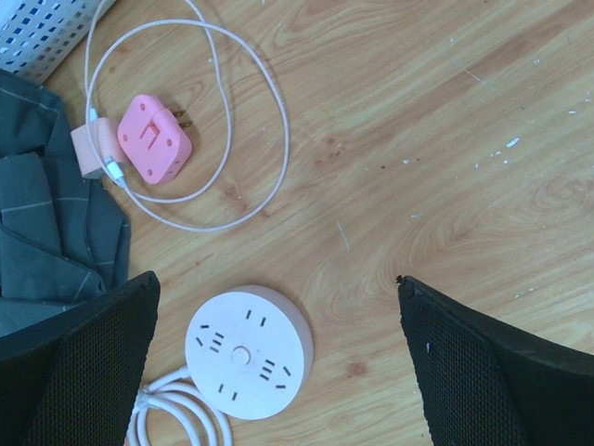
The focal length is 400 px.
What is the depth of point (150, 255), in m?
0.367
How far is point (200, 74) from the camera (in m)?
0.343
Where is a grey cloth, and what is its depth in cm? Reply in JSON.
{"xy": [16, 236], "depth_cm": 31.4}
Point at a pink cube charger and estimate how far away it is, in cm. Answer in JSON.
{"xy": [155, 143], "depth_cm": 33.3}
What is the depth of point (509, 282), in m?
0.274
